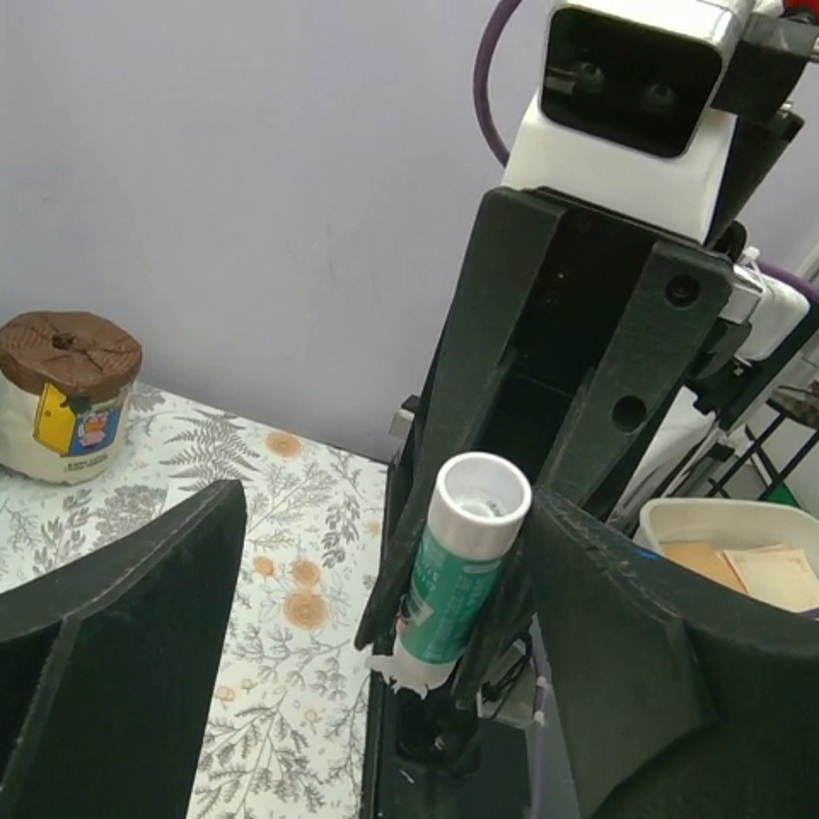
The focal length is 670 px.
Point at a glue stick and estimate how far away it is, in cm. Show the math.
Position in the image: (478, 507)
Endpoints: (415, 562), (494, 583)
Span in pixels = √((494 - 415)² + (583 - 562)²) = 82 px
True span ≈ 1.8 cm
Depth = focal length × true span / span in pixels = 670 × 1.8 / 82 = 14.7 cm
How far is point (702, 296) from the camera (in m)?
0.163
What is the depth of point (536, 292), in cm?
18.1
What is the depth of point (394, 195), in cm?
64.3
